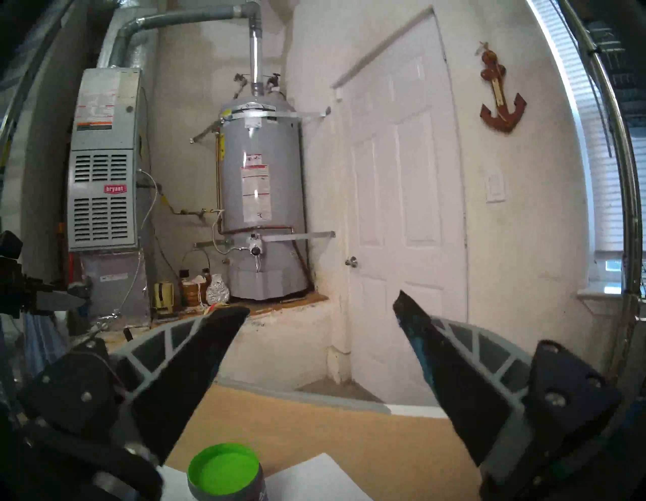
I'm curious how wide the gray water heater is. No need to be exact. 59 cm or so.
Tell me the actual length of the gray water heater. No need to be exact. My estimate is 140 cm.
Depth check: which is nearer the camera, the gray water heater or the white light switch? The white light switch sits closer.
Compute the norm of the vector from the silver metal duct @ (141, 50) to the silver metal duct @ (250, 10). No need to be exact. Straight line: 87 cm.
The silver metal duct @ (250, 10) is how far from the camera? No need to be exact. It's about 156 cm away.
